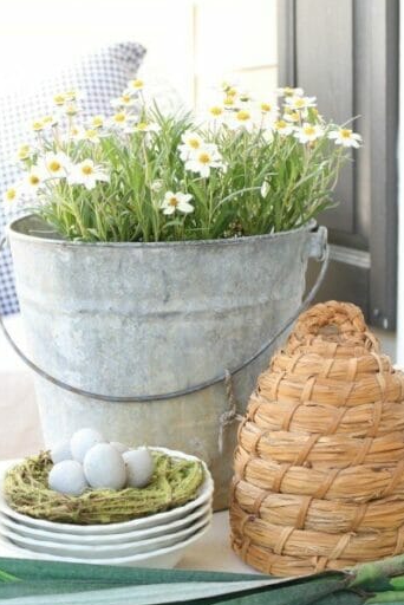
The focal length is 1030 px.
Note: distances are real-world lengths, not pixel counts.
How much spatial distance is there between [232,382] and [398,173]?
67cm

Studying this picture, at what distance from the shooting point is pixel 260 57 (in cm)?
243

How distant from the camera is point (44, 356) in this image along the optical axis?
1.03 meters

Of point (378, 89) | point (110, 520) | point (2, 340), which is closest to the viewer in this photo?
point (110, 520)

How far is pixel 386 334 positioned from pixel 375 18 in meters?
0.51

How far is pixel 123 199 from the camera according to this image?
3.30ft

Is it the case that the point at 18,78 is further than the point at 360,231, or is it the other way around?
the point at 18,78

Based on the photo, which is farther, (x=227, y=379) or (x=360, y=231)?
(x=360, y=231)

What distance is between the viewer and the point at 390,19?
154 cm

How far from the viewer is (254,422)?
0.88 m

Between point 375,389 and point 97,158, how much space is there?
0.37 m

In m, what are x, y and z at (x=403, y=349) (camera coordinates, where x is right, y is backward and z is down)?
(0.30, -1.54, 0.07)

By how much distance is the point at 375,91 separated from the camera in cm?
159

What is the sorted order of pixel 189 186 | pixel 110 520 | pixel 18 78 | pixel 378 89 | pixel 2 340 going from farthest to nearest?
pixel 18 78 → pixel 2 340 → pixel 378 89 → pixel 189 186 → pixel 110 520

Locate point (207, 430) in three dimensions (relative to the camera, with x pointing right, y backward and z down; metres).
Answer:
(0.01, -1.02, 0.13)

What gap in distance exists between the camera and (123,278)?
0.94 m

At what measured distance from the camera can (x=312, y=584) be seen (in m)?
0.74

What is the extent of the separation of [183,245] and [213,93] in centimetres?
205

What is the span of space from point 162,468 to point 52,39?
226 cm

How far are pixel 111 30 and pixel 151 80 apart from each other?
0.56 metres

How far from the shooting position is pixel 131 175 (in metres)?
0.98

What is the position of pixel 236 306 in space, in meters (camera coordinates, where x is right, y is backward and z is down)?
(0.03, -0.98, 0.00)

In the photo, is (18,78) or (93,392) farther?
(18,78)
